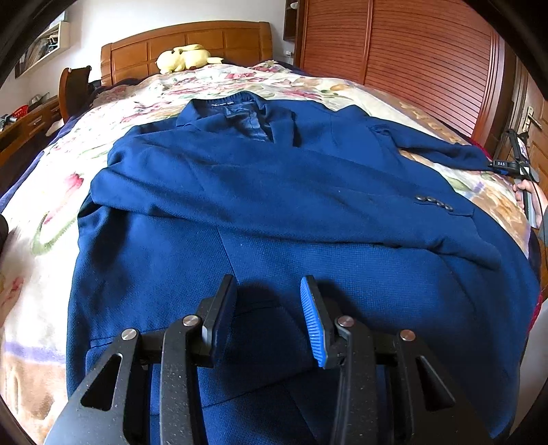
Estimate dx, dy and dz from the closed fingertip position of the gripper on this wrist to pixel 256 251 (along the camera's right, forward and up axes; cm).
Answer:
(-0.8, 0.9, 2.1)

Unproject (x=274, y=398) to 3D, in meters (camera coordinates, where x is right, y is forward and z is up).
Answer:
(0.003, 0.073, -0.076)

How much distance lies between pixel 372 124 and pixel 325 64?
3.611ft

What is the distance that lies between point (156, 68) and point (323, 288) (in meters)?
1.773

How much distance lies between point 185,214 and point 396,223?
6.36 inches

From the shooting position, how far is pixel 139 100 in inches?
25.16

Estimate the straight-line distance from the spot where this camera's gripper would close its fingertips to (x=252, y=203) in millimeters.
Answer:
59

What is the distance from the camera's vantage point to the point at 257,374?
0.266ft

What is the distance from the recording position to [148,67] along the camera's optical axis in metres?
1.026

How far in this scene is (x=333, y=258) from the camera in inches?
5.28

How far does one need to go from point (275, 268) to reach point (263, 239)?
0.024 m

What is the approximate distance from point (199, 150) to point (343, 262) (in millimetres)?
191

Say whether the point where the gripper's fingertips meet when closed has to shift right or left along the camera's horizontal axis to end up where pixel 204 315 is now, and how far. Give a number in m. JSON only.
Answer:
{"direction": "left", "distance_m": 0.027}

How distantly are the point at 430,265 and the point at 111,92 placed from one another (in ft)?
5.323

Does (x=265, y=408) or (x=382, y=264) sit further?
(x=382, y=264)

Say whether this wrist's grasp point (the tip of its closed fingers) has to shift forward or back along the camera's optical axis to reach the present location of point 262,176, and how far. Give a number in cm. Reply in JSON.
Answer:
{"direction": "forward", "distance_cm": 4.2}

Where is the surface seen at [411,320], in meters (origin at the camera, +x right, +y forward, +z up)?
(0.084, 0.095, -0.053)

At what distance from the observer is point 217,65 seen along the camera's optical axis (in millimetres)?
1062

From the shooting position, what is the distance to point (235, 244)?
0.144m

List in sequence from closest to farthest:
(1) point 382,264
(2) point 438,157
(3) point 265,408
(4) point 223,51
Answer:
(3) point 265,408 < (1) point 382,264 < (2) point 438,157 < (4) point 223,51

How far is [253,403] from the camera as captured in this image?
2.76 inches

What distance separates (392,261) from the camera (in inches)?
4.92

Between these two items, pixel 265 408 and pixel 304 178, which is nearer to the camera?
pixel 265 408

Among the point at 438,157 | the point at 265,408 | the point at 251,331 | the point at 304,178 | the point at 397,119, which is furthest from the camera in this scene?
the point at 397,119

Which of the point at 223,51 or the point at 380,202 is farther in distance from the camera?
the point at 223,51

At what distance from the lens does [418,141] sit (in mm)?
310

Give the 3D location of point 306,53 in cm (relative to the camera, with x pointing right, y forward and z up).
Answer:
(27.3, 111.2, 127.0)
